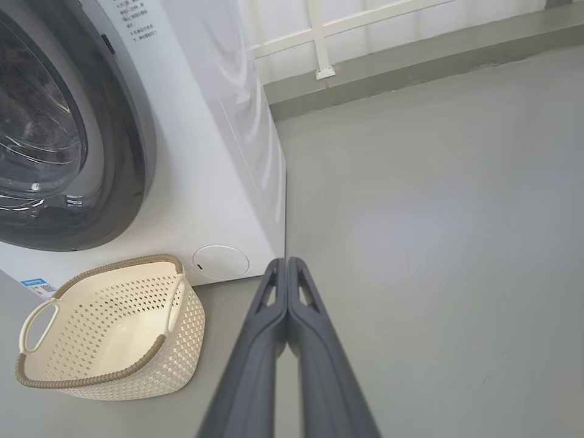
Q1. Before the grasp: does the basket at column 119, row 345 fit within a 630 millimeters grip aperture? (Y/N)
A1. Y

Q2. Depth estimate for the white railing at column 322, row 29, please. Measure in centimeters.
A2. Close to 96.2 centimeters.

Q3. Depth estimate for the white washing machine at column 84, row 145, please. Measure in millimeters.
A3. I'd say 350 millimeters.

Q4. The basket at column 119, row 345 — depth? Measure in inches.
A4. I'd estimate 22.7 inches.

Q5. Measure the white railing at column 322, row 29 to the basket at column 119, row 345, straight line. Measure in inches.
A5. Roughly 41.7 inches in a straight line.

